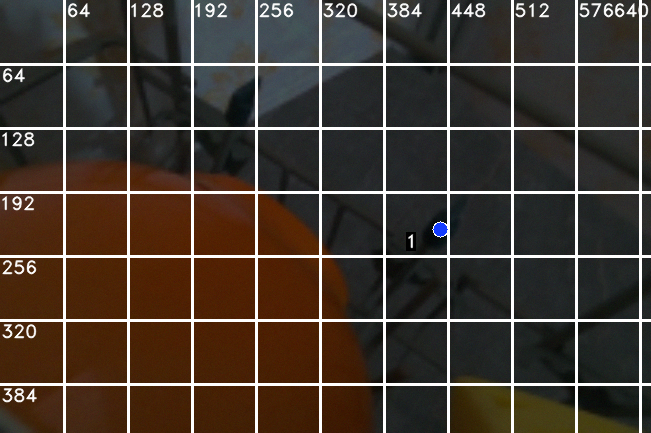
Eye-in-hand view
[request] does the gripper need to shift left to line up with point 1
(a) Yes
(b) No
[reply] (b) No
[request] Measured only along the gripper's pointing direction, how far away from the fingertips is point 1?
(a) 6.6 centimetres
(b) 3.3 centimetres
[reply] (a) 6.6 centimetres
